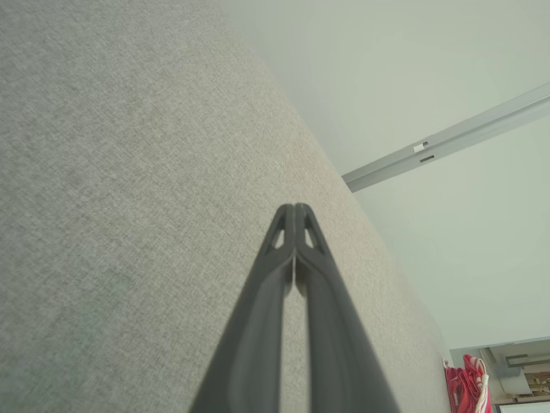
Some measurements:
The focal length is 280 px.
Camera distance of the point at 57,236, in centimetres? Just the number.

12.7

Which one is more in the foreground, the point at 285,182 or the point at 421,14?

point at 285,182

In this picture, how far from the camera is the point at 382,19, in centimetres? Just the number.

56.4

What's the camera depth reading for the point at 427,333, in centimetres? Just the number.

50.9

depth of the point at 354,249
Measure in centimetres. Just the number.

36.9

